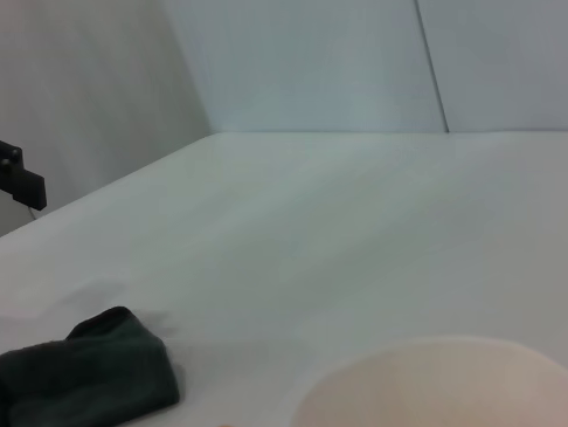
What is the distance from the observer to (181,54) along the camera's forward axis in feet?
2.942

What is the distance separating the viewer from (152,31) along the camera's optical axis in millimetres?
1224

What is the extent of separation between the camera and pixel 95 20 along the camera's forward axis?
133.9 cm

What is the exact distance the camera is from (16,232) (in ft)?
2.510

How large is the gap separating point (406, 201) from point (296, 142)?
26.6 cm

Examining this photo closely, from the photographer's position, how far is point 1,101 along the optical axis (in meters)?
1.876

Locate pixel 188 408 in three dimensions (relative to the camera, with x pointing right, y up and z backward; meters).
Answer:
(-0.047, -0.097, -0.352)

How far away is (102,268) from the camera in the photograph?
581 mm

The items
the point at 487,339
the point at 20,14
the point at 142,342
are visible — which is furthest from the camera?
the point at 20,14

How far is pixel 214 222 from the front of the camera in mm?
603

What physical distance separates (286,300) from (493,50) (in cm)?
25.8

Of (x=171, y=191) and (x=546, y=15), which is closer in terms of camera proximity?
(x=546, y=15)

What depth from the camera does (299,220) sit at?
548mm

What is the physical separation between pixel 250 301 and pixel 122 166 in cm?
116.6

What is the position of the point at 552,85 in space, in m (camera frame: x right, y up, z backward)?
(0.194, 0.092, -0.516)

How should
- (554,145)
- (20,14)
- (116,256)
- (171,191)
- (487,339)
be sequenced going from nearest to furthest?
(487,339) → (554,145) → (116,256) → (171,191) → (20,14)

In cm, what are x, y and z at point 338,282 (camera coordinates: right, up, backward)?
(3.3, -4.2, -43.1)

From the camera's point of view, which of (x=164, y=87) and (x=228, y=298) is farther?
(x=164, y=87)

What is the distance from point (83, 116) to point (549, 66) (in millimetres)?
1240

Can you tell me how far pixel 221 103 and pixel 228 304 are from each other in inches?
18.93

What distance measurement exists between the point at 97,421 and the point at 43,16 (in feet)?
4.244

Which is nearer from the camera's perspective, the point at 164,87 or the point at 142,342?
the point at 142,342

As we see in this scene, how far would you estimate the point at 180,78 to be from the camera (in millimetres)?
1232
